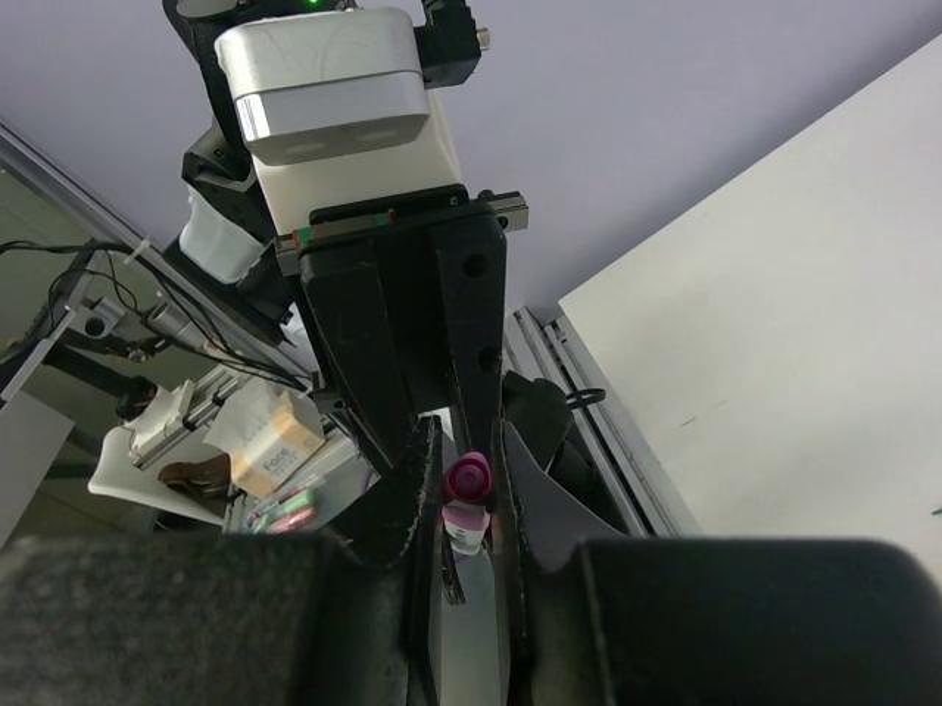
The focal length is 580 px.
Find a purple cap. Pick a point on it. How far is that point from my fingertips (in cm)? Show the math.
Where the fingertips would meet: pixel (470, 434), depth ~ 14.9 cm
Purple cap: pixel (468, 478), depth ~ 12.5 cm
Ahead = object depth - fingertip depth = 12.5 - 14.9 = -2.4 cm
Right of the fingertips ~ 0.0 cm
Down from the fingertips ~ 0.6 cm
Distance = sqrt(ahead**2 + right**2 + down**2) = sqrt((-2.4)**2 + 0.0**2 + 0.6**2) = 2.5 cm
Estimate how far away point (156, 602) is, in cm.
3.2
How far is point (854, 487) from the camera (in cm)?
41.3
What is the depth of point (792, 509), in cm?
42.9
